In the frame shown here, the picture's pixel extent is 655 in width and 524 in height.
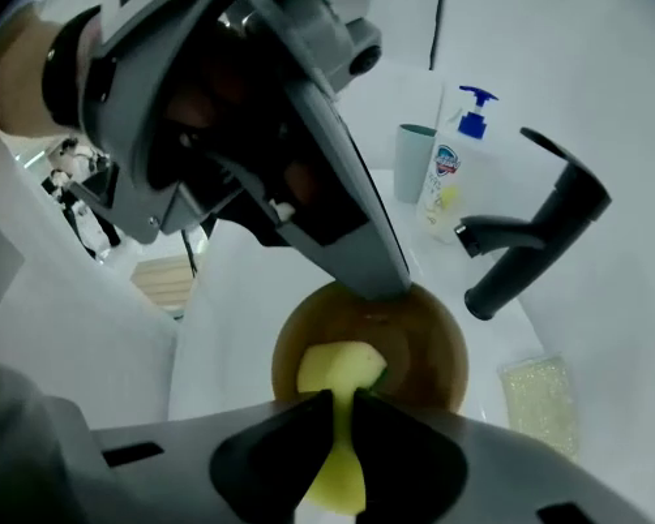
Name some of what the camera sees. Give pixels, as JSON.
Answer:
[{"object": "yellow cloth", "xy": [337, 373]}]

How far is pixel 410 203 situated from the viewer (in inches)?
13.23

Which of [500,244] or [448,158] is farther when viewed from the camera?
[448,158]

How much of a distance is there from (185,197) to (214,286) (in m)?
0.186

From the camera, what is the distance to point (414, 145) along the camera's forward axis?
261 millimetres

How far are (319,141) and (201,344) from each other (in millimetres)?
223

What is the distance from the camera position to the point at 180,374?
0.538 ft

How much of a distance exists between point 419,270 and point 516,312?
140 millimetres

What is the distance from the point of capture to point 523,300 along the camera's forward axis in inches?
7.49

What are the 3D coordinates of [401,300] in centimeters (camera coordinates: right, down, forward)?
(4.5, 2.3, 11.2)

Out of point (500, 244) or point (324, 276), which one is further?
point (324, 276)

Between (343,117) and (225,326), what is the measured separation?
446 millimetres

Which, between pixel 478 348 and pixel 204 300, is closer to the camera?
pixel 478 348

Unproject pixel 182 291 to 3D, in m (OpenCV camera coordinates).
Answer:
(-1.001, 0.172, 1.195)

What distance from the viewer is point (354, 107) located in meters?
0.371

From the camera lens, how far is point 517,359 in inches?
5.63

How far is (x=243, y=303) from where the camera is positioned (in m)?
0.214

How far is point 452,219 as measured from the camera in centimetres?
24.0
